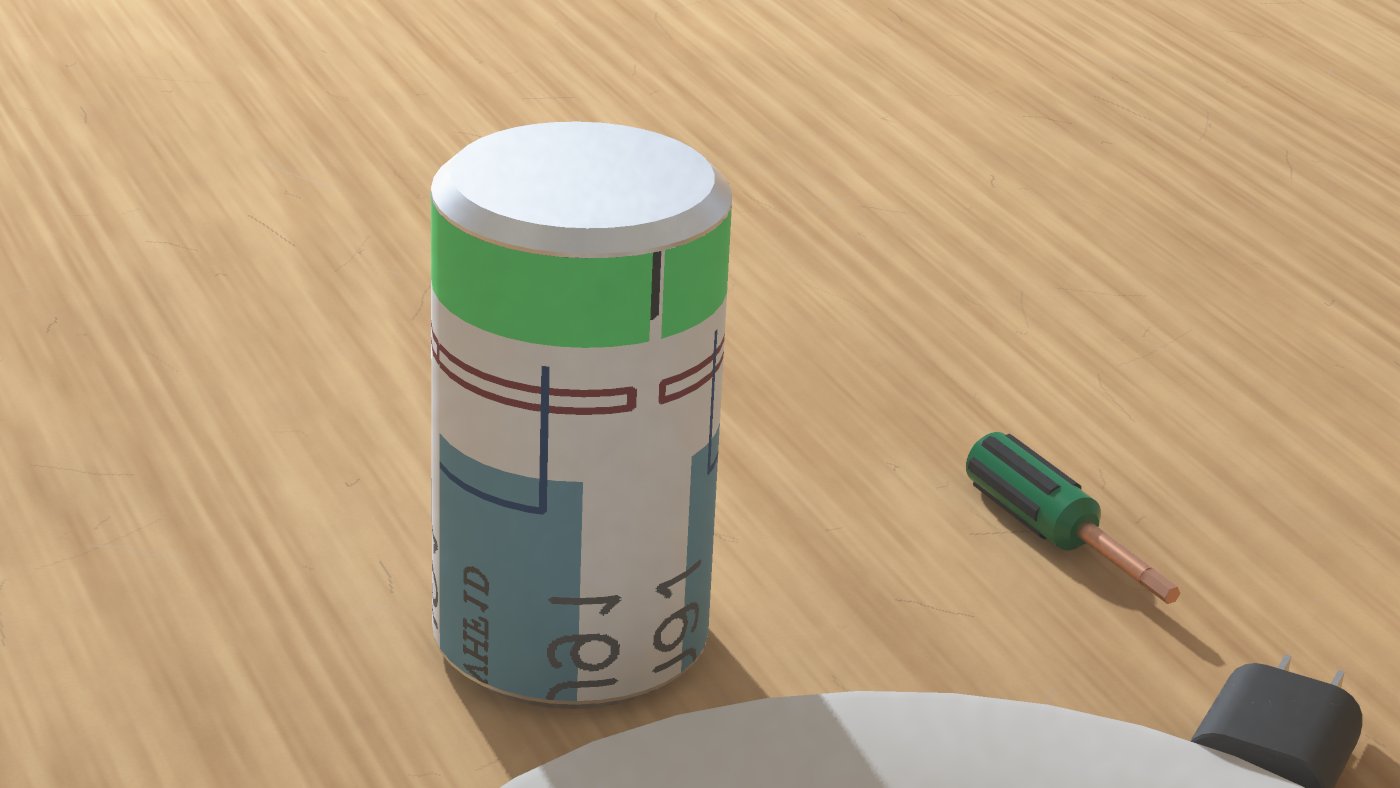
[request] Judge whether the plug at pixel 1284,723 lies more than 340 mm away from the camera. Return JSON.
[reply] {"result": true}
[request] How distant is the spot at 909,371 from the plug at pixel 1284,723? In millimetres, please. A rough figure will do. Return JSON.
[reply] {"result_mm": 210}
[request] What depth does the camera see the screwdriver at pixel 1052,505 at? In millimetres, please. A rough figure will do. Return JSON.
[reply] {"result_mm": 685}
